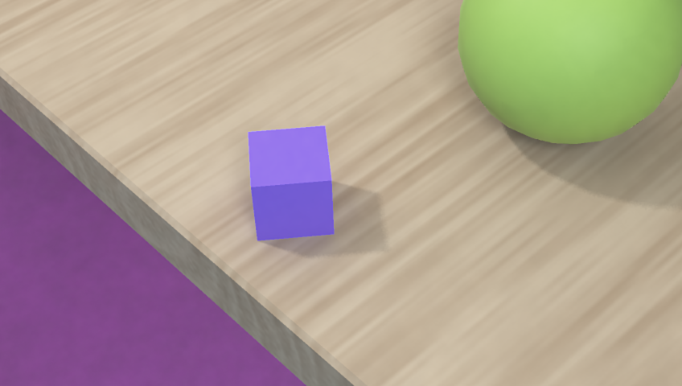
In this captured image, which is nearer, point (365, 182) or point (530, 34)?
point (530, 34)

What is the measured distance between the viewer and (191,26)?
0.467 m

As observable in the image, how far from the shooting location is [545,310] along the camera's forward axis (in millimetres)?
359

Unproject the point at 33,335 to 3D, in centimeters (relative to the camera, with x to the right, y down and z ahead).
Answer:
(-39.0, 18.1, 140.5)

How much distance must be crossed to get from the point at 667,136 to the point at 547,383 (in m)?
0.124

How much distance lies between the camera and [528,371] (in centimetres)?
34.3

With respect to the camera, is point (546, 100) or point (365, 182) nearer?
point (546, 100)

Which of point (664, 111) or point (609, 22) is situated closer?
point (609, 22)

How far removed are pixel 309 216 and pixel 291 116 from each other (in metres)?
0.063

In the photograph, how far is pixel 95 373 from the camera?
1363 mm

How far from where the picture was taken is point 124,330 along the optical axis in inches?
55.41

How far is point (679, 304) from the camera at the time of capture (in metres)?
0.359

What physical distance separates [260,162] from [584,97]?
11.0 cm

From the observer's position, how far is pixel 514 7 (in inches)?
14.48

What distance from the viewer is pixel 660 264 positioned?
37.1 cm

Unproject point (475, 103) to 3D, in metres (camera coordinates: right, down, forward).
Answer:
(0.052, -0.035, 0.429)

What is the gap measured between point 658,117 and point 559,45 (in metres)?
0.080

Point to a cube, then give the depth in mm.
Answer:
(291, 182), 365 mm
